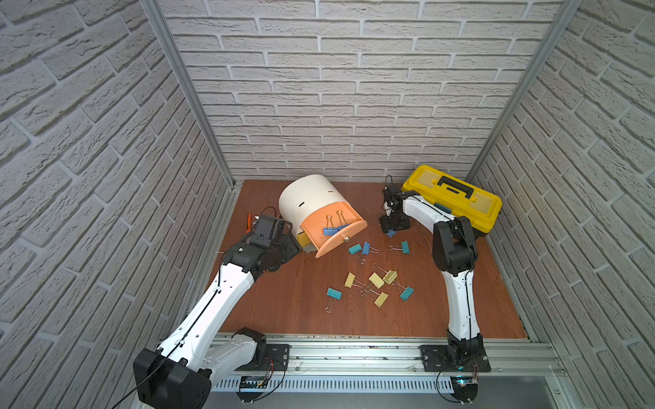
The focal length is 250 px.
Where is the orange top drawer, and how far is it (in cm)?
(314, 227), 84.3 cm
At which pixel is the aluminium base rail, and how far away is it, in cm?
(363, 356), 77.2 cm
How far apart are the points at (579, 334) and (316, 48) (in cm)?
115.3
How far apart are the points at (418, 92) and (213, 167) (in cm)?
91.5
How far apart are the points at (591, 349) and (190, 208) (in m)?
1.315
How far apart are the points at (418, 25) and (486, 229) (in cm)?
71.0
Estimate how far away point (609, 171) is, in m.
0.606
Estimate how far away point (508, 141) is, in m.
0.973
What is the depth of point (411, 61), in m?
0.837
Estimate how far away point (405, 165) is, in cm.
119.7
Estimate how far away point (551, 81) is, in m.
0.784
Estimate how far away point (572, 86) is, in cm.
70.8
